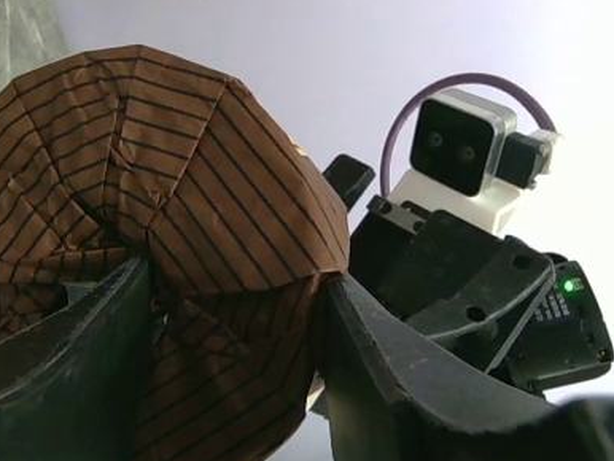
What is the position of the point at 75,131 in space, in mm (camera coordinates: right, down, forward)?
(-53, -23, 137)

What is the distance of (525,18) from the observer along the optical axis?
671 mm

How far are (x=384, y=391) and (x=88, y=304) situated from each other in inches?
2.33

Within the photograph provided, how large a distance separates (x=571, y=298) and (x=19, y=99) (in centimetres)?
28.6

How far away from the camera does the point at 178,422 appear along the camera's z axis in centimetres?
13.4

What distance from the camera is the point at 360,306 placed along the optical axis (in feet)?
0.372

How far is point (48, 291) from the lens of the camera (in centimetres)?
13.3

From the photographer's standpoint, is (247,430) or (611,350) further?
(611,350)

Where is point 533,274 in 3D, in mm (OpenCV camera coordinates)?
(89, 17, 254)

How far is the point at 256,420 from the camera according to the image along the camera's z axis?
0.133m

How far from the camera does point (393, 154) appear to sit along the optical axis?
724 millimetres

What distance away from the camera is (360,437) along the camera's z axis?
0.286ft

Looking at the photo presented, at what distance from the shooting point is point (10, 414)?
0.065 m

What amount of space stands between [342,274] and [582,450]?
101 mm

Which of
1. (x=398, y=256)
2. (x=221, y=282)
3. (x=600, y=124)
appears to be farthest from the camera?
(x=600, y=124)

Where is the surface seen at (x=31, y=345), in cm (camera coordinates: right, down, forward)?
(-4.1, 1.7, 9.0)

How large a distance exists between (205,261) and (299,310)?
2.3 centimetres

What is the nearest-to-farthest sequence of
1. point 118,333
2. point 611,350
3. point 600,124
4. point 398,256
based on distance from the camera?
point 118,333 < point 398,256 < point 611,350 < point 600,124

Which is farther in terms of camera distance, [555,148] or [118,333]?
[555,148]

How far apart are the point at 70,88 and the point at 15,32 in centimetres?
47.7

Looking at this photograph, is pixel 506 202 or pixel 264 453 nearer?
pixel 264 453

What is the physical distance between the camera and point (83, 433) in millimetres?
92

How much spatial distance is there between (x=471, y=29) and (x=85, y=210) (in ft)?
2.049
